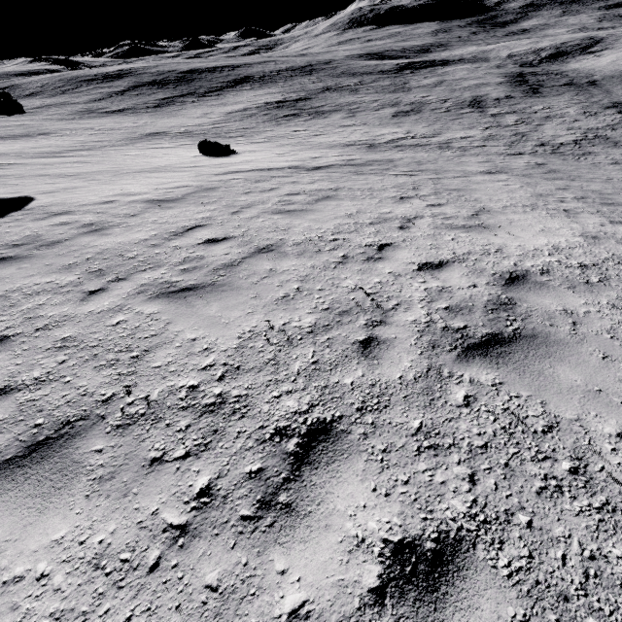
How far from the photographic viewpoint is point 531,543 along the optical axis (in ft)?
6.44

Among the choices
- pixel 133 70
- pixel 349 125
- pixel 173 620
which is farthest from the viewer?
pixel 133 70

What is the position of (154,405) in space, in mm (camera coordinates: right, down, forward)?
(-1458, 880, 2889)

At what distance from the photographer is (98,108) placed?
4544cm

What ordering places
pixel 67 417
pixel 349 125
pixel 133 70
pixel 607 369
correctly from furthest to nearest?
pixel 133 70, pixel 349 125, pixel 607 369, pixel 67 417

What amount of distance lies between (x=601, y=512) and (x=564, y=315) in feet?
8.33

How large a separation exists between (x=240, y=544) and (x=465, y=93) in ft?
153

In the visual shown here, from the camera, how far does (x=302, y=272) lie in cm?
499

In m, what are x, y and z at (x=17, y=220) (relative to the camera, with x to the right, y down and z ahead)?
(-7.22, -2.23, 7.63)

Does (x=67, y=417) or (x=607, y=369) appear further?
(x=607, y=369)

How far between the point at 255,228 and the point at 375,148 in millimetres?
16252

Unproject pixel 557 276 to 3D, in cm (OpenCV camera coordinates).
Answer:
(373, -52, 470)

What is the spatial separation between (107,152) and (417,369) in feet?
80.3

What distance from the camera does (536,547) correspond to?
1.94 m

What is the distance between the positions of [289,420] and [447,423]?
1.37 metres

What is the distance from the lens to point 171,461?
2439 mm

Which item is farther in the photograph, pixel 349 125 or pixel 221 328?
pixel 349 125

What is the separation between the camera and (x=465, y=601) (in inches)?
68.5

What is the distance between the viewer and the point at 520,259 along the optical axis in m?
5.25

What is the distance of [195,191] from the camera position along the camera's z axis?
32.6ft

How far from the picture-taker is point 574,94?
3206 centimetres

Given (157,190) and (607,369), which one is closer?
(607,369)

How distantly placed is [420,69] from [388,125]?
123 feet
